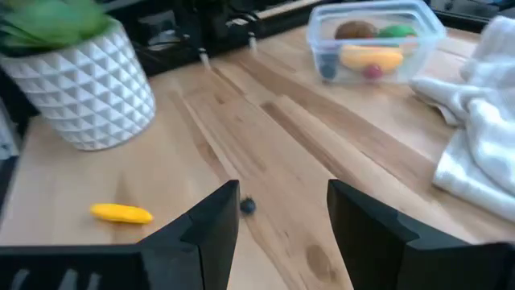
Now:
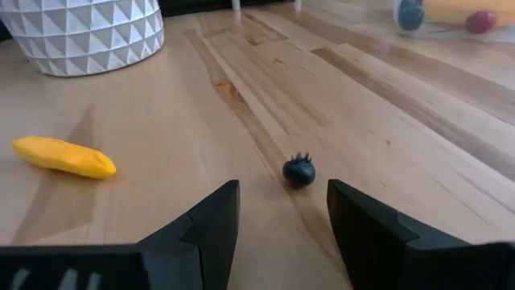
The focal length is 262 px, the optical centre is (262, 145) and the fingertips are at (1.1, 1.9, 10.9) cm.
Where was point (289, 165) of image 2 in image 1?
[241, 203]
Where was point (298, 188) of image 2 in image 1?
[247, 216]
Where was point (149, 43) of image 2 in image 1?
[146, 115]
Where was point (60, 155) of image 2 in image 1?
[120, 213]
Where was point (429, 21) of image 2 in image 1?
[343, 67]
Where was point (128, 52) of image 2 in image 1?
[134, 127]
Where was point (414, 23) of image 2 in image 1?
[330, 74]
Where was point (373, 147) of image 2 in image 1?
[291, 184]
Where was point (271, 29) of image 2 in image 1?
[233, 84]
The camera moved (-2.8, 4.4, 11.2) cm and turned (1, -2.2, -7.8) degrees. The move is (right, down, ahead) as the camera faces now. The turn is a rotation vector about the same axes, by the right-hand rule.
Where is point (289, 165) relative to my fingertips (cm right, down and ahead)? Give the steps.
Same point in image 1: (241, 203)
Lens distortion: small
Corrected for the turn = (241, 203) rotated by (-1, 2.2, 7.8) degrees = (243, 205)
Parallax in x = 243 - 289 = -46 px
Pixels from centre = 243 - 262 = -19 px
Depth = (focal length × move right - pixels from centre × move ahead) / parallax = (262 × (-2.8) - (-19) × 11.2) / (-46) = (-733.6 - (-212.8)) / (-46) = -520.8 / (-46) = 11.3 cm
Right of the camera = (x - centre x) × depth / focal length = (289 - 262) × 11.3 / 262 = 1.2 cm
Down from the camera = (y - centre y) × depth / focal length = (165 - 145) × 11.3 / 262 = 0.9 cm
Offset = (right, down, depth) - fingertips = (1.2, 0.9, 11.3) - (1.1, 1.9, 10.9) = (0.1, -1.0, 0.4) cm
Between the fingers? maybe
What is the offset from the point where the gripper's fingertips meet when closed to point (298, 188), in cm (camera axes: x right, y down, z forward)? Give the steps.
Same point in image 1: (247, 216)
Lens distortion: small
Corrected for the turn = (247, 216) rotated by (-1, 2.2, 7.8) degrees = (247, 219)
Parallax in x = 247 - 298 = -51 px
Pixels from centre = 247 - 262 = -15 px
Depth = (focal length × move right - pixels from centre × move ahead) / parallax = (262 × (-2.8) - (-15) × 11.2) / (-51) = (-733.6 - (-168)) / (-51) = -565.6 / (-51) = 11.1 cm
Right of the camera = (x - centre x) × depth / focal length = (298 - 262) × 11.1 / 262 = 1.5 cm
Down from the camera = (y - centre y) × depth / focal length = (188 - 145) × 11.1 / 262 = 1.8 cm
Offset = (right, down, depth) - fingertips = (1.5, 1.8, 11.1) - (1.1, 1.9, 10.9) = (0.4, -0.1, 0.2) cm
Between the fingers? yes
